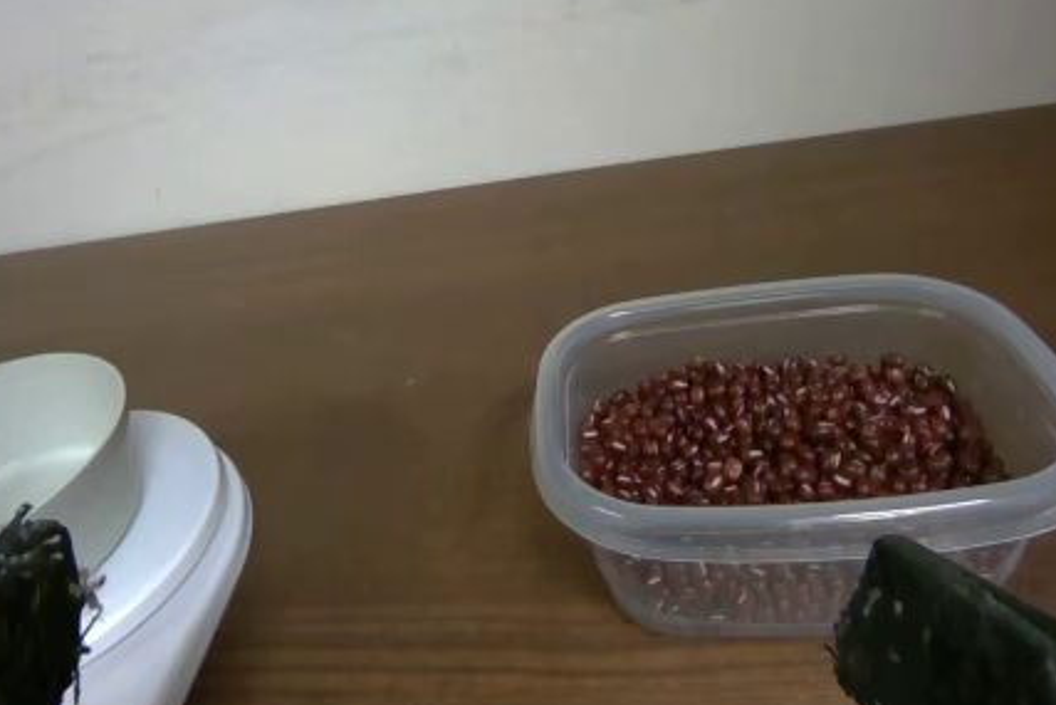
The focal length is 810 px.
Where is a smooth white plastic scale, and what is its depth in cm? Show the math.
Location: (171, 570)
Edges: (105, 563), (230, 593)
Apparent size = √((230 - 105)² + (593 - 563)²) = 129 px
Actual size ≈ 4.6 cm
Distance from the camera = focal length · actual size / apparent size = 810 · 4.6 / 129 = 28.9 cm
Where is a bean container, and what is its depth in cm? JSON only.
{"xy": [715, 570], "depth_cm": 22.9}
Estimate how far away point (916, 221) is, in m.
0.466
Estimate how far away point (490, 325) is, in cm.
45.2
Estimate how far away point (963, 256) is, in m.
0.427
